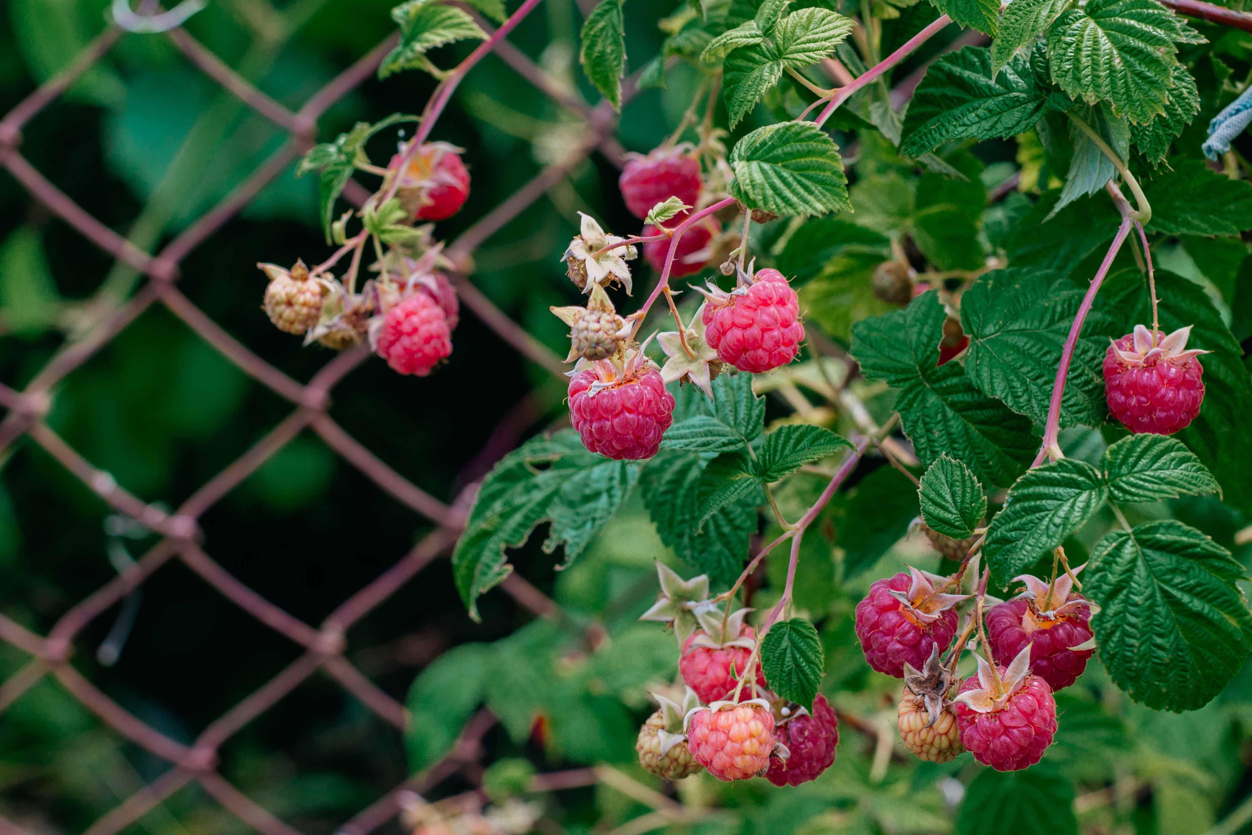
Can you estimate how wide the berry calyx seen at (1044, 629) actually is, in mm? 23 mm
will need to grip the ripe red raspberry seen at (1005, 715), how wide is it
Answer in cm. 2 cm
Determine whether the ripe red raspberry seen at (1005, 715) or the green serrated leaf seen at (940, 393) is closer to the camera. the ripe red raspberry
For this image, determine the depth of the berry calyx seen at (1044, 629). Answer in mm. 296 mm
